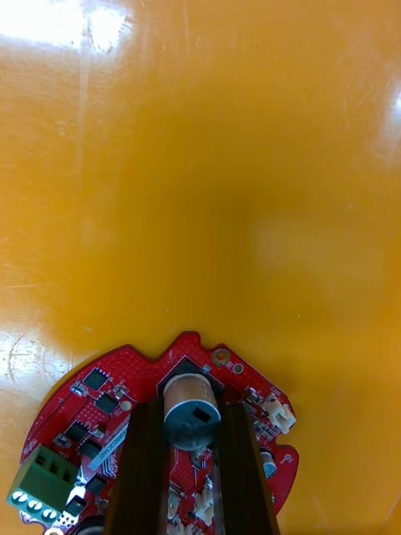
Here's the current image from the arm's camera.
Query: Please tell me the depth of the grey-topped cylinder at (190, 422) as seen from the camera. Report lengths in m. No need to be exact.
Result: 0.09m
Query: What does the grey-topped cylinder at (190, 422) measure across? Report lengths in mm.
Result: 15mm
